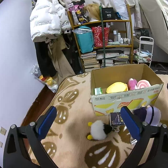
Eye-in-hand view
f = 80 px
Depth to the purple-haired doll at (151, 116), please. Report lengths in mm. About 162 mm
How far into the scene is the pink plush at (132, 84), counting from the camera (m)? About 0.264 m
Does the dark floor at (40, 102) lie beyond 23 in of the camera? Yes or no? Yes
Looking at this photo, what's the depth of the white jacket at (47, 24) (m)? About 0.470 m
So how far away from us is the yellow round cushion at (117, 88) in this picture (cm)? About 28.5 cm
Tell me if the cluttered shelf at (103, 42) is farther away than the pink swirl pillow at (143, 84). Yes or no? Yes
